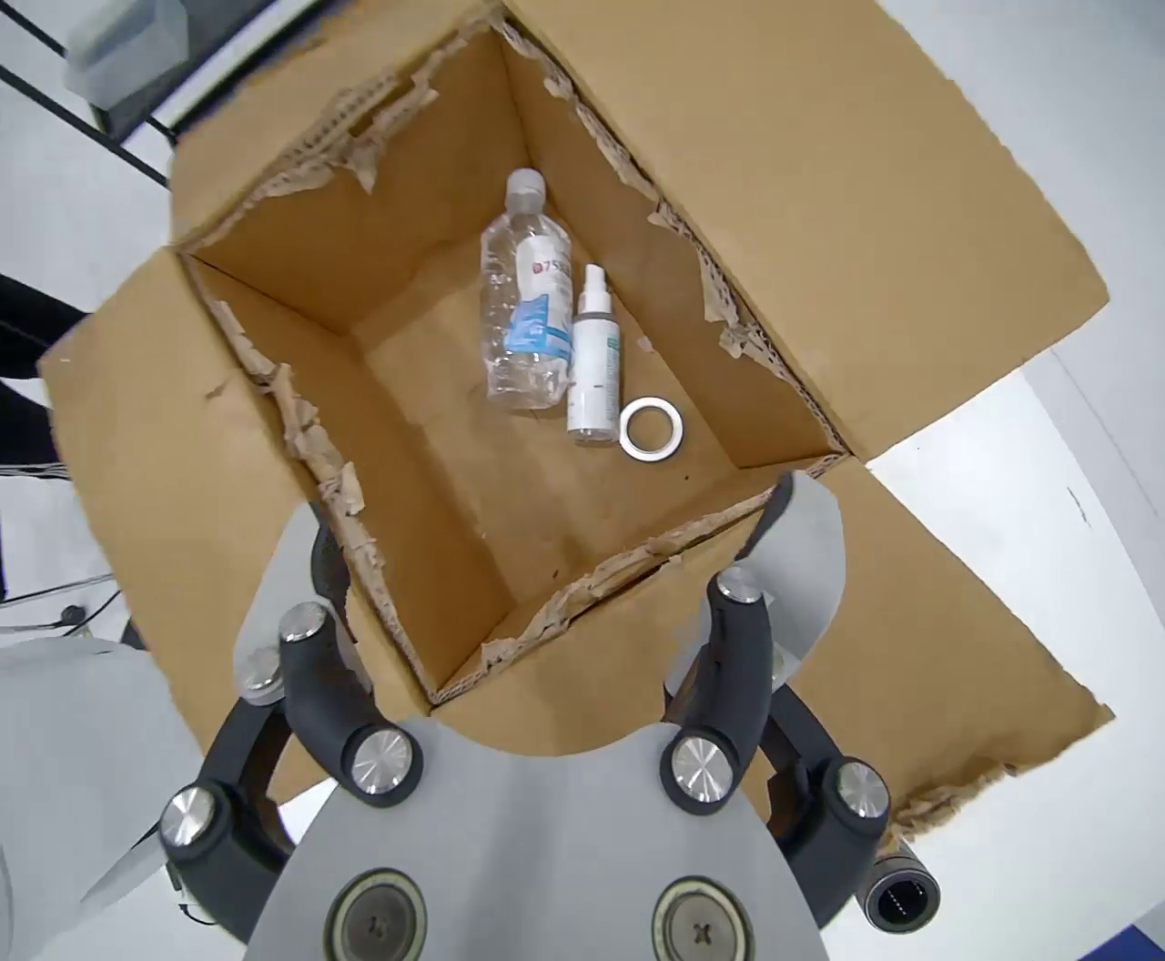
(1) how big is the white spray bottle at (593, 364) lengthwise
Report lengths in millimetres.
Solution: 140 millimetres
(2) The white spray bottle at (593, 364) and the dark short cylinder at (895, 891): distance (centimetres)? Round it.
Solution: 43 centimetres
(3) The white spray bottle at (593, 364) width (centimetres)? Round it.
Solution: 4 centimetres
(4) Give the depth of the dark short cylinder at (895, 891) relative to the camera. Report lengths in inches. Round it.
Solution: 10 inches
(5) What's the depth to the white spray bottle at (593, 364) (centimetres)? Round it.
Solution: 33 centimetres
